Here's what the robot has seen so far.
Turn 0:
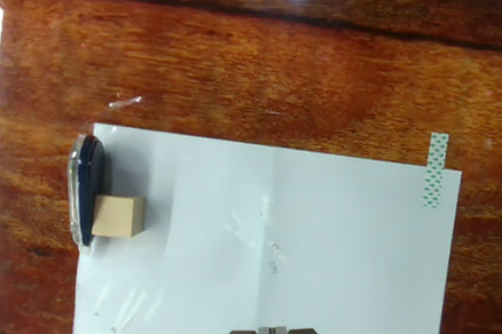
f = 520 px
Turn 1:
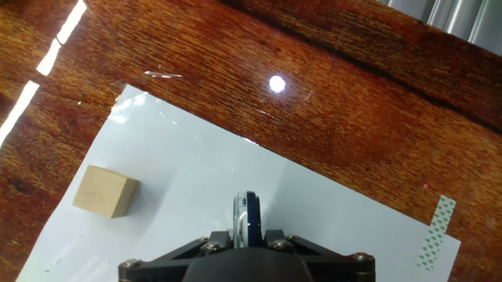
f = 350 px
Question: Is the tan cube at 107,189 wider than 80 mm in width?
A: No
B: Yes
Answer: A

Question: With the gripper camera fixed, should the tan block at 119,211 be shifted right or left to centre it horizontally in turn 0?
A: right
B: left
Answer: A

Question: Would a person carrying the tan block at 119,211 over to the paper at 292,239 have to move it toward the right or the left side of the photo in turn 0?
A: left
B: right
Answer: B

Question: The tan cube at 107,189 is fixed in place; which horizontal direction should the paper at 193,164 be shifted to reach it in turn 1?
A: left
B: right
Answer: A

